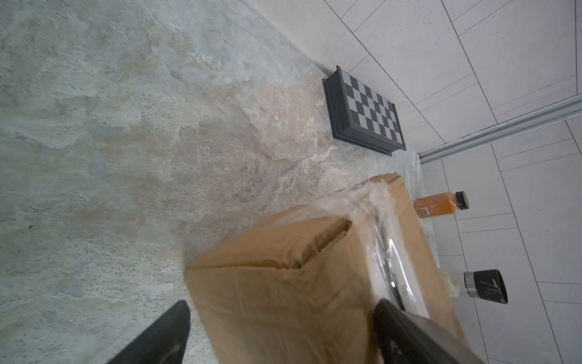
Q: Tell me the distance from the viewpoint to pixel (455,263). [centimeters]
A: 61 cm
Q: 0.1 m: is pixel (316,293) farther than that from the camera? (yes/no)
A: no
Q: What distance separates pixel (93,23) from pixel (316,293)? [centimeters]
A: 29 cm
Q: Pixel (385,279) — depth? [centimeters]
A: 10 cm
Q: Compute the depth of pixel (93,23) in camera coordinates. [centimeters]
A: 19 cm
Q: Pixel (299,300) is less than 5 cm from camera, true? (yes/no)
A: no
